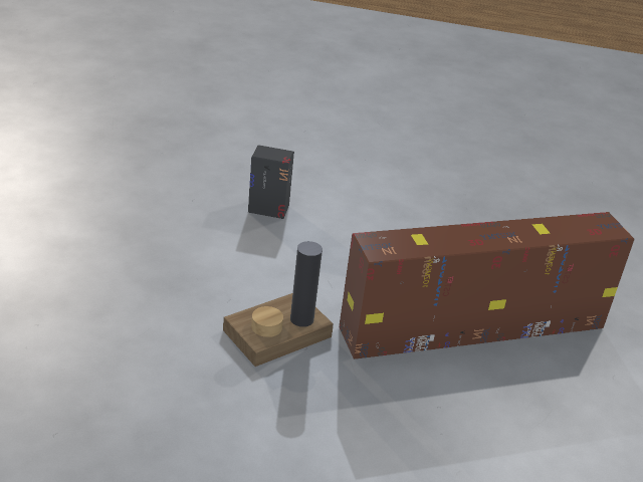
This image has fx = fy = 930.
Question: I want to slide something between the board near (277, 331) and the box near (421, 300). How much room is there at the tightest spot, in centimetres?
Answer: 0.9 centimeters

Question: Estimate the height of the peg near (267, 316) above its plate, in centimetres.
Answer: 1.0 centimeters

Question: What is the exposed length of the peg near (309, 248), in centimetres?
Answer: 6.6 centimeters

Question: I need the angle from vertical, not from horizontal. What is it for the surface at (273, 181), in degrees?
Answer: 0 degrees

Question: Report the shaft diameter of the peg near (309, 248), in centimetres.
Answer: 1.8 centimeters

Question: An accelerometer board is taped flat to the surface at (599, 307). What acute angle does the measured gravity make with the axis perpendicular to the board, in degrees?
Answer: 90 degrees

